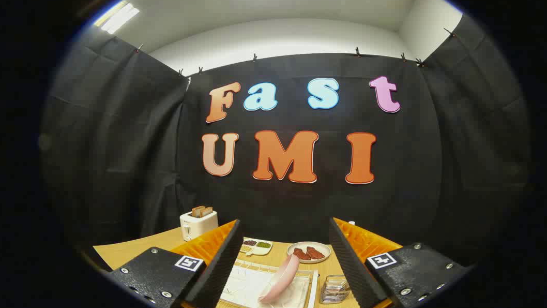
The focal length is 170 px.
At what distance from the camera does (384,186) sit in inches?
27.65

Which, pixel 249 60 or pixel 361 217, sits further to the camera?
pixel 249 60

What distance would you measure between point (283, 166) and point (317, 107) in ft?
1.33

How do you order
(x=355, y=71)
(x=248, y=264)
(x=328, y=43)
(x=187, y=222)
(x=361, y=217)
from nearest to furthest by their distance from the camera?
1. (x=248, y=264)
2. (x=187, y=222)
3. (x=361, y=217)
4. (x=355, y=71)
5. (x=328, y=43)

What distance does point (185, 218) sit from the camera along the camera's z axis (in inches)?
24.34

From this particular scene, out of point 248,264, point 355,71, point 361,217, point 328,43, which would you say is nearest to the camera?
point 248,264

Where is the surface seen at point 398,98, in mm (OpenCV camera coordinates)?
(719, -373, 730)

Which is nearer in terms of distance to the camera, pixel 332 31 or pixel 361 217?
pixel 361 217

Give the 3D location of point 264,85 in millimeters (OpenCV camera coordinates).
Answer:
(-61, -482, 968)

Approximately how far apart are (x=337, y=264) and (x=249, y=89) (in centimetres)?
115.1

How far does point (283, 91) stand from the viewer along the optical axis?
0.93 meters

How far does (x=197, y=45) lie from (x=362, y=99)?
181.0 centimetres

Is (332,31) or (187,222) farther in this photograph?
(332,31)

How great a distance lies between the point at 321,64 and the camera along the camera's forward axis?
35.32 inches

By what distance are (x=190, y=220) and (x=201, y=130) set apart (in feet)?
2.23

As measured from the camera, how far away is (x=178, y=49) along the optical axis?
4.613 ft

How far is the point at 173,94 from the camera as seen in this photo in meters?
1.06

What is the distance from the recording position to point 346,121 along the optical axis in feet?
2.64

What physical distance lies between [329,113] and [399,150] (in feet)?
1.47

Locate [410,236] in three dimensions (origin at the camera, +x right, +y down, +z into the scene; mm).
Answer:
(739, 527, 581)

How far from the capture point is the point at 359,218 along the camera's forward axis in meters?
0.71

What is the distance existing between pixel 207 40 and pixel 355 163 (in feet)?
6.57

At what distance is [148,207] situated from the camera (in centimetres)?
82.6
